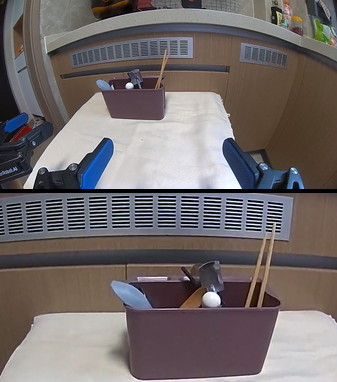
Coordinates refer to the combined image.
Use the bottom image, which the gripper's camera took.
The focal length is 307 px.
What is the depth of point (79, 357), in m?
0.418
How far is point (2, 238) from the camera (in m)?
0.474
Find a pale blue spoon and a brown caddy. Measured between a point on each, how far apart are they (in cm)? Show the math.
Pale blue spoon: at (129, 294), depth ≈ 33.1 cm
Brown caddy: at (202, 339), depth ≈ 35.0 cm
Difference in the image plane ≈ 9.7 cm
Depth difference = 35.0 - 33.1 = 1.9 cm
Straight-line distance = √(difference in the image plane² + depth difference²) = √(9.7² + 1.9²) = 9.9 cm
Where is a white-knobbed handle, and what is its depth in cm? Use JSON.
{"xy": [212, 299], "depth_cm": 33.5}
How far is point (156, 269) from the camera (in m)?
0.514
